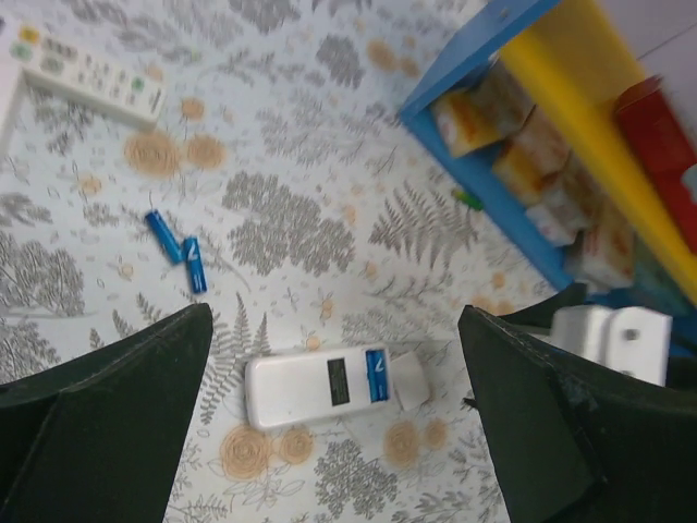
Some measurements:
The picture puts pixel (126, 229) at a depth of 307 millimetres.
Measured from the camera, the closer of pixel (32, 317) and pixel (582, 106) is pixel (32, 317).
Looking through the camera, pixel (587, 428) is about 75 millimetres away.
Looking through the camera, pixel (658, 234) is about 426 millimetres away.
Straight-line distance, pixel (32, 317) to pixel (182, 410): 207 millimetres.
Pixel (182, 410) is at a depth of 125 millimetres.
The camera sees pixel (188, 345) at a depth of 129 millimetres.
